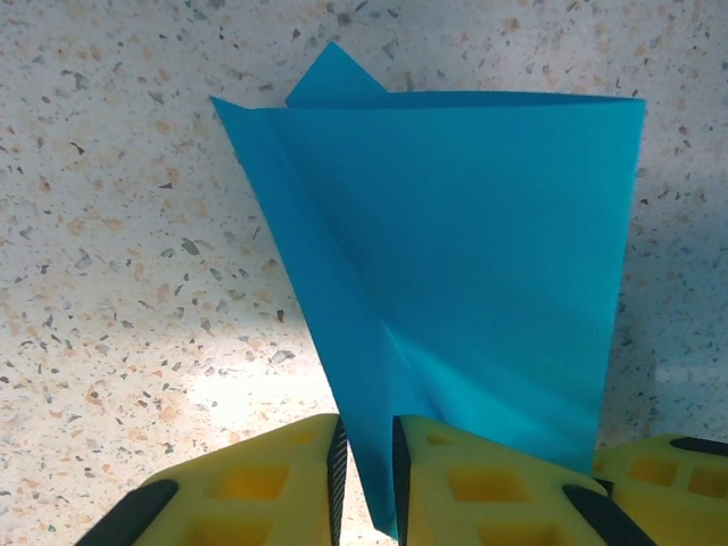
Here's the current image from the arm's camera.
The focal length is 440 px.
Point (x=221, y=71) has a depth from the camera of 10.4 cm.
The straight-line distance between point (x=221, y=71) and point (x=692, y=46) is 11.9 cm.
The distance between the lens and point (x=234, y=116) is 10.4 cm.
